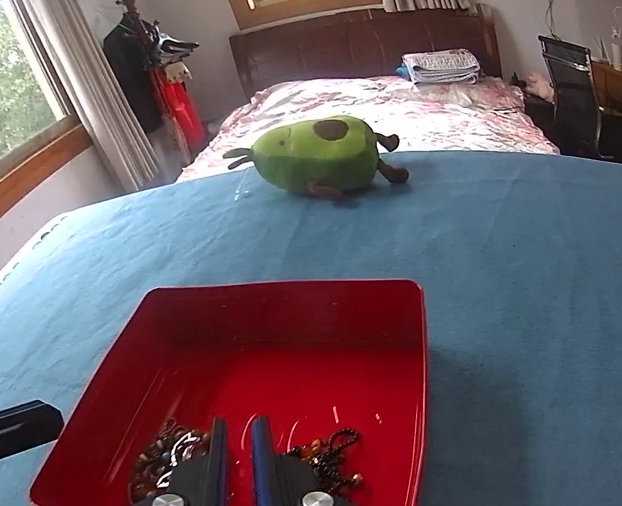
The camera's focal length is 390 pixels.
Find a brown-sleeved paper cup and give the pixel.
Can't see any brown-sleeved paper cup

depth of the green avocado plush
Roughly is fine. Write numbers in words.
Twenty inches

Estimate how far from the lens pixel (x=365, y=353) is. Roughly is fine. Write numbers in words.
Twelve inches

